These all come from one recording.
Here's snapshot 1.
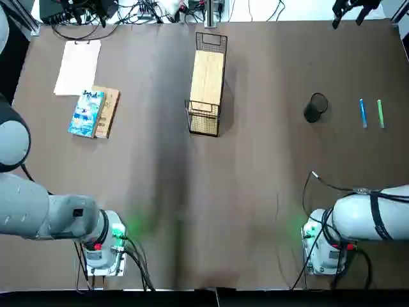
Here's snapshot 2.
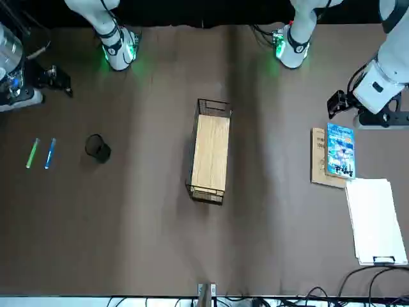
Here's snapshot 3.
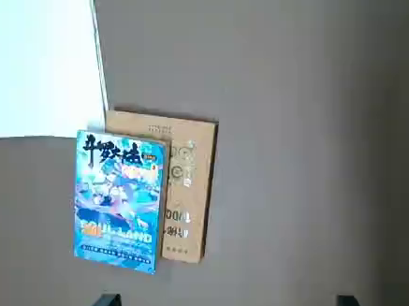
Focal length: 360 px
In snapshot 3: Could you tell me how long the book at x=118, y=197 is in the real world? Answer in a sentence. The object referred to as the book at x=118, y=197 is roughly 21.1 centimetres long.
